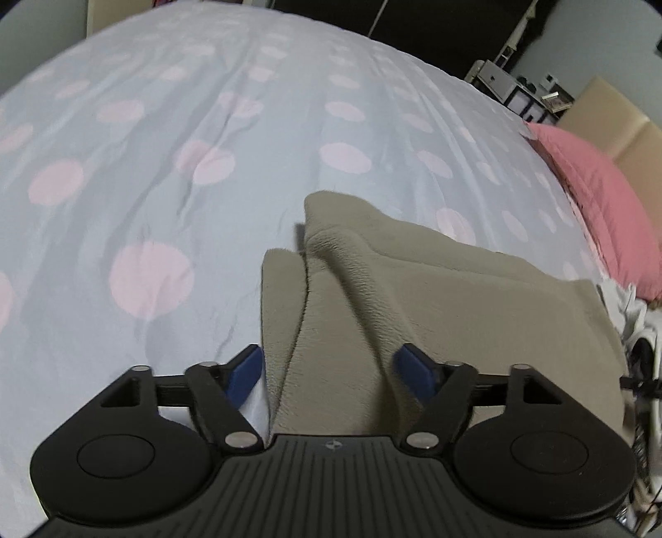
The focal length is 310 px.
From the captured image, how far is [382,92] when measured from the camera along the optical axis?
0.58m

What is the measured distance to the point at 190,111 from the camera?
336mm

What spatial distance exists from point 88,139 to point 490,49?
2392 mm

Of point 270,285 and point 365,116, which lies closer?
point 270,285

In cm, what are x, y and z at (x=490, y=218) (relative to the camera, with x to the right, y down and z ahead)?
(26.0, -9.4, 45.1)

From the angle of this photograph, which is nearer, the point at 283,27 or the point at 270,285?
the point at 270,285

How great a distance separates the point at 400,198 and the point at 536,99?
156.2cm

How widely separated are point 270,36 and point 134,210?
66.4 centimetres

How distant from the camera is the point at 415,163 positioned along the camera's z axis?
1.462 feet

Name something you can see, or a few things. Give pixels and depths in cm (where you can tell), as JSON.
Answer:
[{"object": "beige fleece garment", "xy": [435, 298], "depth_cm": 20.8}, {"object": "pink pillow", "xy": [600, 199]}, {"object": "bed sheet", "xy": [186, 166], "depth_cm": 28.3}]

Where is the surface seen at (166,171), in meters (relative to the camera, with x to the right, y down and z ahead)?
(-0.169, -0.107, 0.270)

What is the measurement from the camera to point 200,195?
26.8cm

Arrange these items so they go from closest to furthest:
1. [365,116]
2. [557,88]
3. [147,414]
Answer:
1. [147,414]
2. [365,116]
3. [557,88]

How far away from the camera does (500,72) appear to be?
128.9cm

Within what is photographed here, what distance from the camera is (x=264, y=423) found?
16.7 cm

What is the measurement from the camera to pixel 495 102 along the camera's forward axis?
1.11 metres

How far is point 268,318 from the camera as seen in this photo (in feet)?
0.69

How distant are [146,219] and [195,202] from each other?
0.05m
